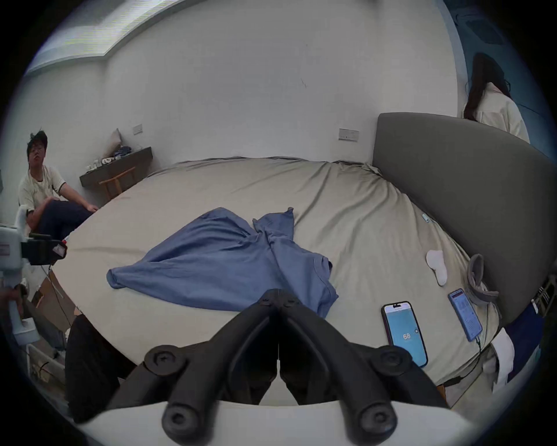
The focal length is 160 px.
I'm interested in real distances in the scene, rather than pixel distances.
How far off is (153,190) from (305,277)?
40.36 inches

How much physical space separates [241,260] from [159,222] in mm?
420

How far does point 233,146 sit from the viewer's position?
1.344 meters

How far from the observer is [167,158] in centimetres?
142.5

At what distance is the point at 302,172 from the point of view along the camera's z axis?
3.343 ft

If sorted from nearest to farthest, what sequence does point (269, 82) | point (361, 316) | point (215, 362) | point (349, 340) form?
point (215, 362) → point (349, 340) → point (361, 316) → point (269, 82)

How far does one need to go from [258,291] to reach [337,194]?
0.606m

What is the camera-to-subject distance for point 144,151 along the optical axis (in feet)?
4.186

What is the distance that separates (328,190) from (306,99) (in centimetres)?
88.0

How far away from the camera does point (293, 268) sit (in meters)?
0.353

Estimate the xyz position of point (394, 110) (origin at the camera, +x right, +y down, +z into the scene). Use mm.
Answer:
(1012, -988, 975)

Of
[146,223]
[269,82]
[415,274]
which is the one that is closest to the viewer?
[415,274]

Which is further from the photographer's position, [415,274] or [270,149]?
[270,149]

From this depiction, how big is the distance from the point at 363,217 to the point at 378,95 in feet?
4.016

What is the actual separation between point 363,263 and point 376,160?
116.2 cm

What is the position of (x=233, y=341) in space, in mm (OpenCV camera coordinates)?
(-19, 51, 59)

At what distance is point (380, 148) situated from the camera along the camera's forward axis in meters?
1.067

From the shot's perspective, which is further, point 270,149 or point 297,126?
point 270,149

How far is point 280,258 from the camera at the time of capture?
1.250 feet

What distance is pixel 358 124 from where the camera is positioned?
112.6cm

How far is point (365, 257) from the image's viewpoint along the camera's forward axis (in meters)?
0.408

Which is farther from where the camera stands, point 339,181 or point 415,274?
point 339,181

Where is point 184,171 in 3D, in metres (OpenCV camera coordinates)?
(-0.746, -0.418, 1.142)
